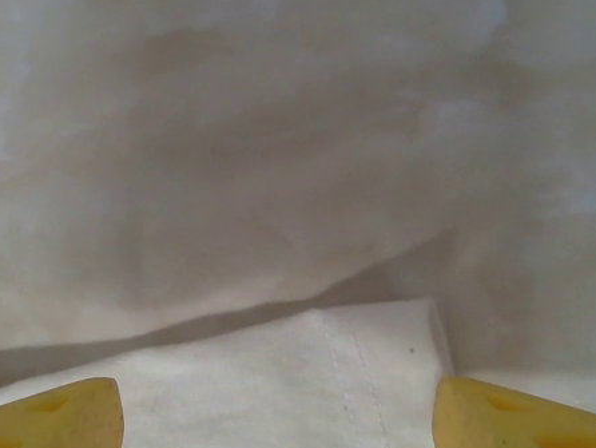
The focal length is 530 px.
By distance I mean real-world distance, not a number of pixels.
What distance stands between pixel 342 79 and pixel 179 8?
34mm

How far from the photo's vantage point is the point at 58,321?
113 millimetres

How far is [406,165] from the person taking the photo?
0.10 m

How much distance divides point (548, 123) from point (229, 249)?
0.06 metres

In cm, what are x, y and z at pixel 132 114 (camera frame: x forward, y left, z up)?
(10.3, 3.3, 2.2)

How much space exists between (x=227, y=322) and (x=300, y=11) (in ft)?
0.21

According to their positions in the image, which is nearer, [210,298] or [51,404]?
[51,404]

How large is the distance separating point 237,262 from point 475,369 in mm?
51

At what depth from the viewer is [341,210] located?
0.10 m

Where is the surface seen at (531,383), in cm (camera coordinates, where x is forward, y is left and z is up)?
(10.4, -4.5, -3.1)

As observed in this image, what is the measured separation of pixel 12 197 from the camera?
10.9 cm

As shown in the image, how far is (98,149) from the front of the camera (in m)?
0.10

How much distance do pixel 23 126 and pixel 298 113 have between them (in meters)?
0.06

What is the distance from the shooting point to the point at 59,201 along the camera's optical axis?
108 mm

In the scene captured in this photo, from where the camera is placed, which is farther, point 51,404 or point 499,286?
point 499,286

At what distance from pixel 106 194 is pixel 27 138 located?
21 millimetres

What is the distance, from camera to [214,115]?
0.10 m

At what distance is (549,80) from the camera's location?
3.67 inches

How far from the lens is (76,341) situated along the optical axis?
11.3 centimetres

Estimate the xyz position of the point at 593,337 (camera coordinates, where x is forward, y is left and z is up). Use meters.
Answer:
(0.101, -0.055, -0.021)

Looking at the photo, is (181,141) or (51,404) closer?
(51,404)
